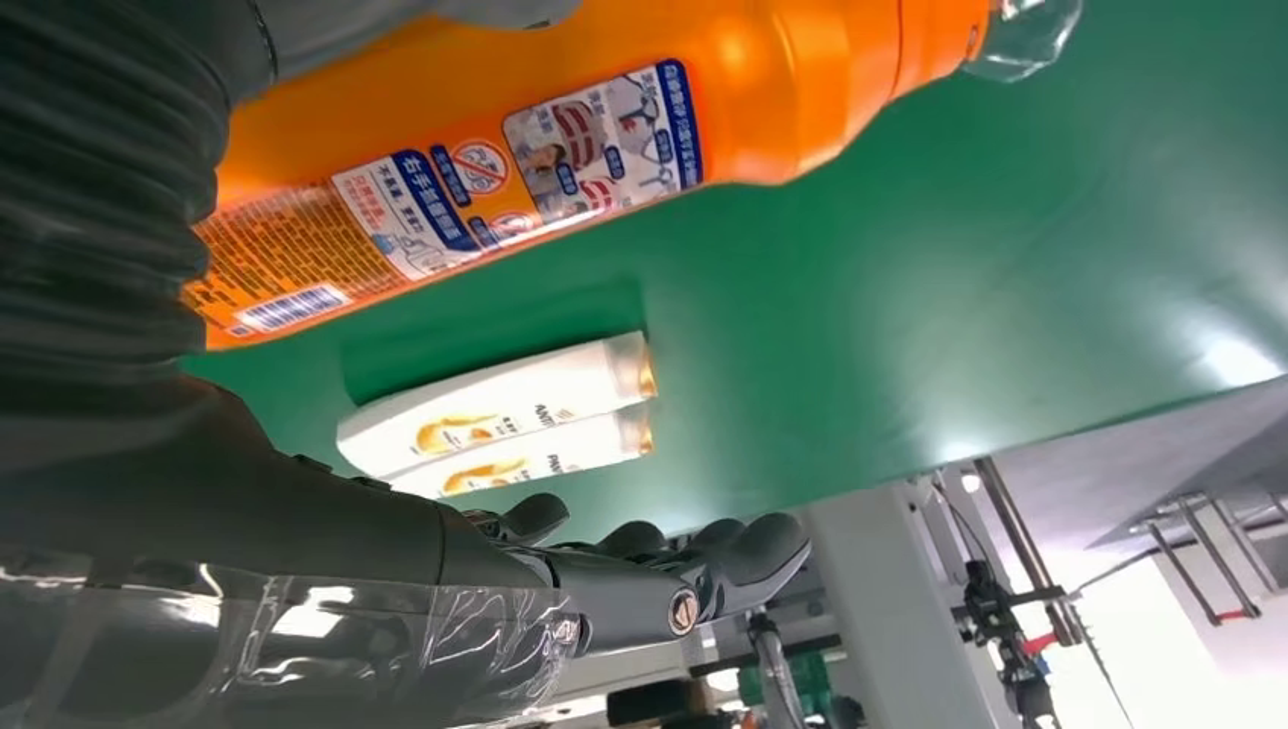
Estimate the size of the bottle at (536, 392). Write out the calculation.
Actual span ≈ 18.9 cm
Endpoints: (340, 449), (651, 360)
Span in pixels = √((651 − 340)² + (449 − 360)²) = 323 px
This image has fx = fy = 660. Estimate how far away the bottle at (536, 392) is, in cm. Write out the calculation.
Depth = focal length × actual span ÷ span in pixels = 660 × 18.9 ÷ 323 = 38.6 cm
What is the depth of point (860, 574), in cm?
144.5
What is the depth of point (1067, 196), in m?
0.373
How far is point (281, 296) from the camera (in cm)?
20.2
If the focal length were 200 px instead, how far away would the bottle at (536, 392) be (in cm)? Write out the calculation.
Depth = focal length × actual span ÷ span in pixels = 200 × 18.9 ÷ 323 = 11.7 cm
